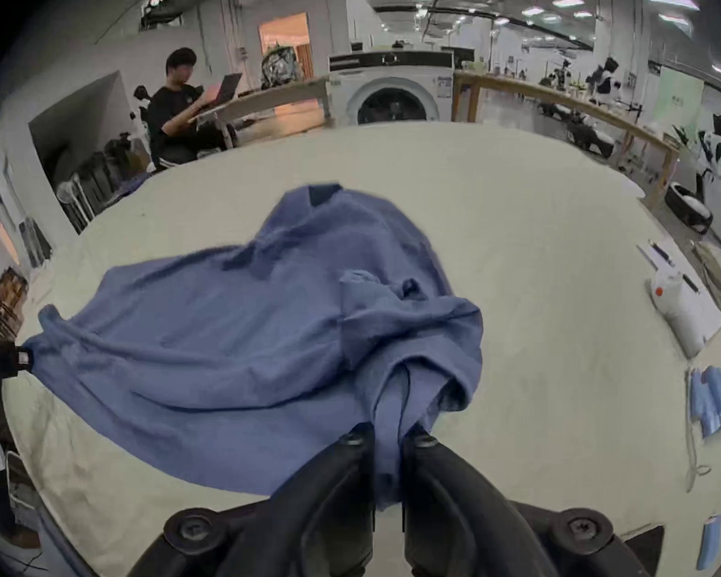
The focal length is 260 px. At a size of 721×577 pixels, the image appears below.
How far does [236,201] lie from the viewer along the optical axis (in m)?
0.47

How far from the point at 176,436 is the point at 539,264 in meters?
0.40

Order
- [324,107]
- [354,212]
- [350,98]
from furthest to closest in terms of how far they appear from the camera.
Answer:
[324,107], [350,98], [354,212]

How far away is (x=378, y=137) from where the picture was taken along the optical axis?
62.5 centimetres

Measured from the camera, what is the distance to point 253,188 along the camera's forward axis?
495mm

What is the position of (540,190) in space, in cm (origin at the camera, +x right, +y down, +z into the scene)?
(32.7, -19.3, 38.6)

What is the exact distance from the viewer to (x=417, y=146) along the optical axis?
548mm

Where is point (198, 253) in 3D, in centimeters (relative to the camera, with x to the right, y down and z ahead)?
(-22.8, -5.2, 32.2)

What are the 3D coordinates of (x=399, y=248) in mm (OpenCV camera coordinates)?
(40, -43, 268)

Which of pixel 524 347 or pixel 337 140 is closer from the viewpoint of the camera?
pixel 524 347

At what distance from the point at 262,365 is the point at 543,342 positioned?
0.24m

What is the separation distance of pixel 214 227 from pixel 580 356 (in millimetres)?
553

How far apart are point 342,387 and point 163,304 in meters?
0.23

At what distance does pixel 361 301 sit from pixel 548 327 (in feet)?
0.61

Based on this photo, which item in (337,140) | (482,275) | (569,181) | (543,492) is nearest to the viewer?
(543,492)

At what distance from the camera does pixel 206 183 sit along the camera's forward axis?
0.60 metres

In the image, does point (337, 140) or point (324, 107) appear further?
point (324, 107)

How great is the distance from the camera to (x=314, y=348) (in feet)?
0.58

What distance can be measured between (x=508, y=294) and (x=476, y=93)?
1.33 meters

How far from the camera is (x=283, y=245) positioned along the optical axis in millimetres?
292

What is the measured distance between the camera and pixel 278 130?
1.49 metres

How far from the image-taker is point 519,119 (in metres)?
3.71
